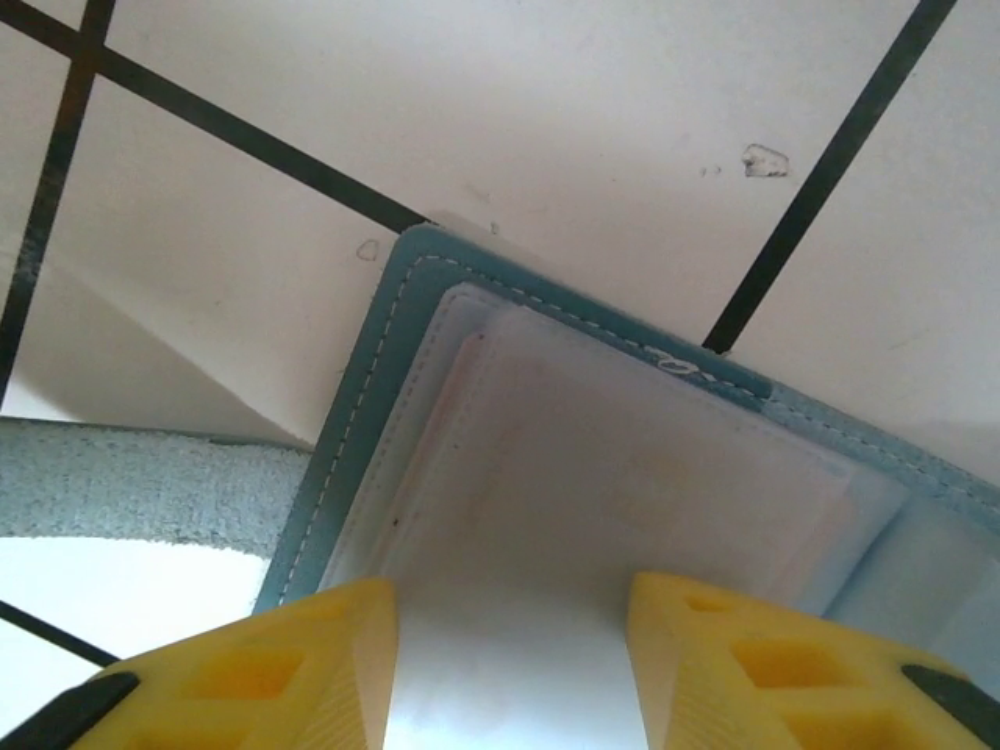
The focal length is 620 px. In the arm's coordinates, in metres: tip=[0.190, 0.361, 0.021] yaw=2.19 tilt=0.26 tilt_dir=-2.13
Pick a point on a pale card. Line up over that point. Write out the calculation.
Pale card: pixel (625, 471)
Where the gripper would land: (515, 595)
Gap right in the image ≈ 0.017 m
Gap up in the image ≈ 0.020 m
Image right, in the arm's axes = (cos(yaw), sin(yaw)) = (cos(2.19), sin(2.19)) = (-0.580, 0.814)
Image up, in the arm's axes = (-sin(yaw), cos(yaw)) = (-0.814, -0.580)
Move = gap right × image right + gap up × image up = 0.017 × (-0.580, 0.814) + 0.020 × (-0.814, -0.580) = (-0.026, 0.002) m
Goal = tip + move = (0.190, 0.361) + (-0.026, 0.002) = (0.164, 0.363) m
Distance to move = √((-0.026)² + 0.002²) = 0.026 m
Lined up to begin with (within 0.02 m)? 0.026 ≥ 0.02, so no
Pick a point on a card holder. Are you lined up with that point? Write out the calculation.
Card holder: pixel (369, 391)
Where the gripper would land: (515, 595)
Gap right in the image ≈ -0.022 m
Gap up in the image ≈ 0.031 m
Image right, in the arm's axes = (cos(yaw), sin(yaw)) = (cos(2.19), sin(2.19)) = (-0.580, 0.814)
Image up, in the arm's axes = (-sin(yaw), cos(yaw)) = (-0.814, -0.580)
Move = gap right × image right + gap up × image up = -0.022 × (-0.580, 0.814) + 0.031 × (-0.814, -0.580) = (-0.012, -0.036) m
Goal = tip + move = (0.190, 0.361) + (-0.012, -0.036) = (0.178, 0.325) m
Distance to move = √((-0.012)² + (-0.036)²) = 0.038 m
Lined up (within 0.02 m)? 0.038 ≥ 0.02, so no
